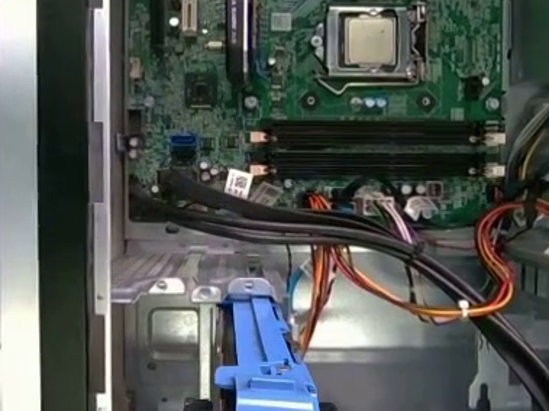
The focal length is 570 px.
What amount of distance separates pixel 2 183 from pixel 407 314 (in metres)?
0.294

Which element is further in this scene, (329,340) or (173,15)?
(329,340)

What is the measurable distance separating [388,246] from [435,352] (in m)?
0.125

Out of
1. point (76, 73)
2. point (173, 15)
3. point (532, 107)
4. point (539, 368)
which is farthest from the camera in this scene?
point (532, 107)

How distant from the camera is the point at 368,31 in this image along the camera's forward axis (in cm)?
37.0

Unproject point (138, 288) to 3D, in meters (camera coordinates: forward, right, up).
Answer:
(0.245, -0.059, -0.036)

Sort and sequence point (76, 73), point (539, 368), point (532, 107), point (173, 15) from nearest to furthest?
point (76, 73) → point (539, 368) → point (173, 15) → point (532, 107)

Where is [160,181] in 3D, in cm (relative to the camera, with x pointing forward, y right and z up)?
(35.1, -7.1, 1.5)

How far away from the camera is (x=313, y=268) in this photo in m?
0.323

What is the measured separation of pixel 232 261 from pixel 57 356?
0.136 meters

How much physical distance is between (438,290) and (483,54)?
0.156 meters

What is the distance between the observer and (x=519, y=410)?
349 millimetres

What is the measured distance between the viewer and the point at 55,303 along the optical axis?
0.705ft

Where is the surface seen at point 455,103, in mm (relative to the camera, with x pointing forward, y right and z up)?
(381, 117, 67)

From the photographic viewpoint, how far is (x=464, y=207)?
0.385 metres

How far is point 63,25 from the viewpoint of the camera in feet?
0.690

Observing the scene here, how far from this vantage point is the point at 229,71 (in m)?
0.307

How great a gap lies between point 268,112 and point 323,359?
0.173 meters

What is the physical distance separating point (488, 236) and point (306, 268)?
11.6 cm

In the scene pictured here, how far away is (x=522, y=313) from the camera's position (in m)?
0.348

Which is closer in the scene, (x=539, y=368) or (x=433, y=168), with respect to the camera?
(x=539, y=368)

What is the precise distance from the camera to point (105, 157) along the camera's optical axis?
21.9 centimetres

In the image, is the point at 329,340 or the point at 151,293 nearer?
the point at 151,293
